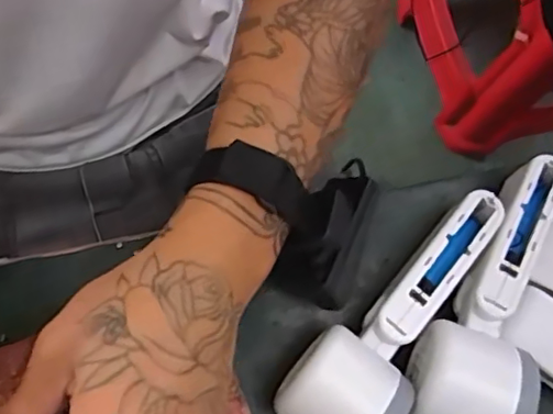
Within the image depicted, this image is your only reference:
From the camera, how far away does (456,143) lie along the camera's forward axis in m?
1.141

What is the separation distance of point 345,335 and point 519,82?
0.738 meters

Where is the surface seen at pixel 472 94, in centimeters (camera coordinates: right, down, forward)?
(31.7, -18.6, 103.7)

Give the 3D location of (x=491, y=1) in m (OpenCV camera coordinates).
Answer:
(0.414, -0.400, 1.214)

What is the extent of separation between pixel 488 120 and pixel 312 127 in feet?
2.666

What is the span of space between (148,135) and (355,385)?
298 mm

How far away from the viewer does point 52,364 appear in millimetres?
271

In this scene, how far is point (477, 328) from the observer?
35.5 cm

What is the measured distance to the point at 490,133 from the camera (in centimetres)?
108.6

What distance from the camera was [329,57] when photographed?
332 mm

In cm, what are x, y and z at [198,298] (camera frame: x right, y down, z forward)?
(-3.5, 4.0, 28.1)

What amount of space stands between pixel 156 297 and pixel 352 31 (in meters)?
0.173

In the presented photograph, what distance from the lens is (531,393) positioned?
333 mm

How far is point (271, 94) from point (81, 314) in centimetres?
14.1

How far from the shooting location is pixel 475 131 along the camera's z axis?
3.591 feet

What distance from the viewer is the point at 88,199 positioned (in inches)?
20.70

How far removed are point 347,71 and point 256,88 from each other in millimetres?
51

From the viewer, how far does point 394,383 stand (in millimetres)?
334
